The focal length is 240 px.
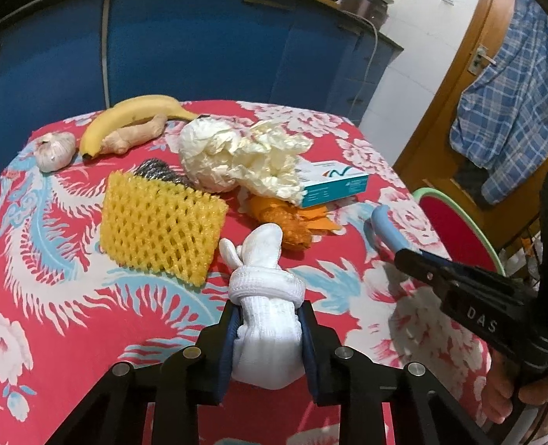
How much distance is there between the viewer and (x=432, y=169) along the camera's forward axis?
40.77 inches

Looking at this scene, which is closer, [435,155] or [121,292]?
[121,292]

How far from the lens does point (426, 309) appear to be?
6.92 inches

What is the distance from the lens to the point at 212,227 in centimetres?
13.4

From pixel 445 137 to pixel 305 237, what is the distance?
119.4cm

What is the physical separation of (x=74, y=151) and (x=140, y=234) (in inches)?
7.00

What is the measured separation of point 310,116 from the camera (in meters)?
0.37

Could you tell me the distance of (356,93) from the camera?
982mm

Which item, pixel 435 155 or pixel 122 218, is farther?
pixel 435 155

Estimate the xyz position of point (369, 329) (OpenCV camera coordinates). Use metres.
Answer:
(0.070, 0.077, 0.152)

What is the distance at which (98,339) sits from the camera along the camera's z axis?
104 mm

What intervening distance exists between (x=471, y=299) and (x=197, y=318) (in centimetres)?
15.5

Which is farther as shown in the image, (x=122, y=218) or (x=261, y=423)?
(x=122, y=218)

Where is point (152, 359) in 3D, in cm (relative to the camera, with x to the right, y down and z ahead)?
(-7.0, 7.7, 10.8)

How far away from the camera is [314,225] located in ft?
0.63

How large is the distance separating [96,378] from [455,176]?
54.51 inches

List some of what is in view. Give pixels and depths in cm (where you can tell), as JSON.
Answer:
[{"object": "rolled white sock", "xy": [266, 290], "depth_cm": 9.8}, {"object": "crumpled cream bag", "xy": [245, 162], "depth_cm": 15.2}, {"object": "red floral tablecloth", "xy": [62, 275]}, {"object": "steel scourer", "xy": [156, 172], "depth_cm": 15.0}, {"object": "banana", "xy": [136, 113], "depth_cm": 23.8}, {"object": "yellow foam net", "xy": [159, 228]}]

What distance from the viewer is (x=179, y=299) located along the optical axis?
13.7 centimetres
